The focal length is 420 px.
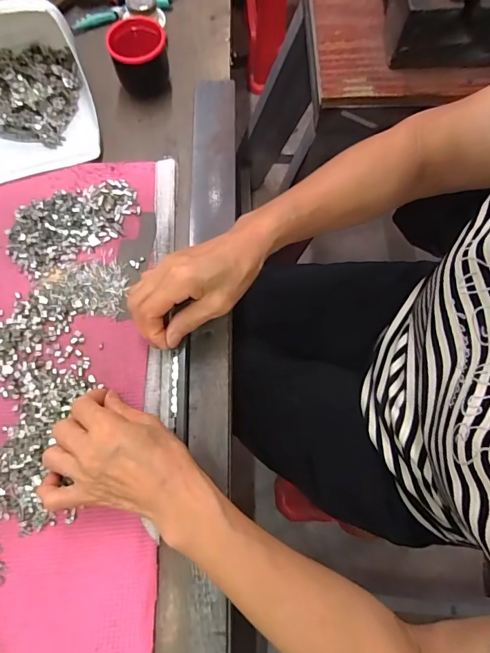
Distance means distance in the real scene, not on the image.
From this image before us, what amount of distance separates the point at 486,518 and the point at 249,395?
1.213ft

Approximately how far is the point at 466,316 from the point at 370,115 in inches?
14.53

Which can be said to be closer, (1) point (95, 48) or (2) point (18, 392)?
(2) point (18, 392)

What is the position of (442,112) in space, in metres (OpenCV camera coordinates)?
(0.176, -0.191, 0.376)

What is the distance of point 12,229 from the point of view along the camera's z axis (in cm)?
42.8

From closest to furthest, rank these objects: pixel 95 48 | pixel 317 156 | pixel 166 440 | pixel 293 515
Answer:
pixel 166 440
pixel 95 48
pixel 317 156
pixel 293 515

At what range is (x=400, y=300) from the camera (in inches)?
23.99

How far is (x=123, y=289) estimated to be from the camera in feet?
1.367

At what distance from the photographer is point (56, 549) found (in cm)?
34.8

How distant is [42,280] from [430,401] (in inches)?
15.17

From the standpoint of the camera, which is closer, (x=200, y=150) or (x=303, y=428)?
(x=200, y=150)

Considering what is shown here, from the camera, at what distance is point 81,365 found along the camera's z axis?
1.288ft

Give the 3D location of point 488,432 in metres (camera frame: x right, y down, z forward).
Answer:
(0.161, 0.070, 0.284)

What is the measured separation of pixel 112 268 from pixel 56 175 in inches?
5.33

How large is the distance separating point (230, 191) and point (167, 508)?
322 millimetres

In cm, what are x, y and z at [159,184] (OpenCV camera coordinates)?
(-9.4, -15.6, 45.3)

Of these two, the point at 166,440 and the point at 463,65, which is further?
the point at 463,65

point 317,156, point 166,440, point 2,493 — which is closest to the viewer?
point 166,440

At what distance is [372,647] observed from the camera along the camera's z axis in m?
0.283

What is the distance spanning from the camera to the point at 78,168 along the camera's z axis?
0.458 metres

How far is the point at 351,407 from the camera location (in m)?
0.602

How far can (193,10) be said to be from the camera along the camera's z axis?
21.37 inches

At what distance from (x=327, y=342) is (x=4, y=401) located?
0.425 metres
